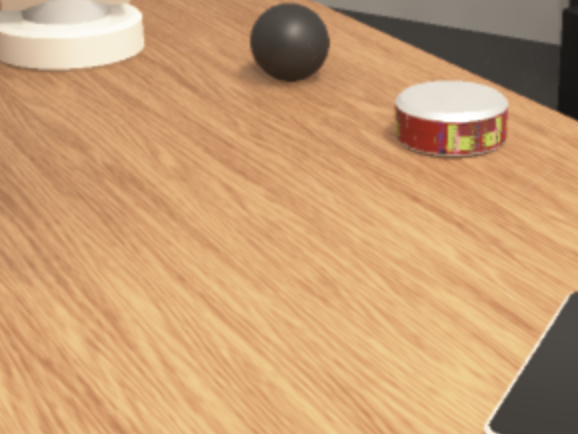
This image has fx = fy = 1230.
**Quick one: depth of the surface at (209,127) in inches? Reply in plain English.**
About 38.2 inches from the camera.

**Which is farther from the spot the photo was taken from, the can seen at (451,119) or the surface at (37,3)? Reply in plain English.**
My answer is the surface at (37,3).

**What's the camera's distance to the ball seen at (289,43) in inches? Reply in plain English.**
Its depth is about 40.4 inches.

